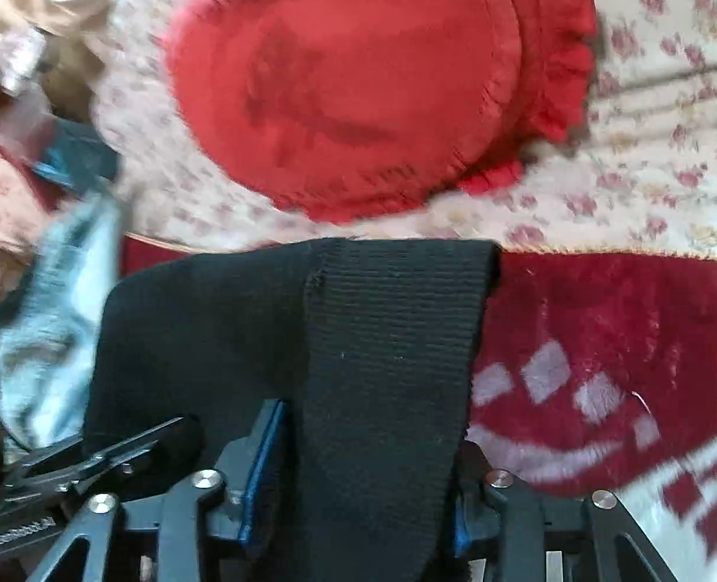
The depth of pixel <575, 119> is 8.9 in.
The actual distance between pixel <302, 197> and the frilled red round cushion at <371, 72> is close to 6.4 in.
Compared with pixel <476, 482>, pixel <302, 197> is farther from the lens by 11.0 in.
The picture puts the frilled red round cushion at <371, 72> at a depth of 8.9 in.
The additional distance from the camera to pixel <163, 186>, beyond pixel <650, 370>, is 18.5 in.
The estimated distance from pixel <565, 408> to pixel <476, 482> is 3.1 in.
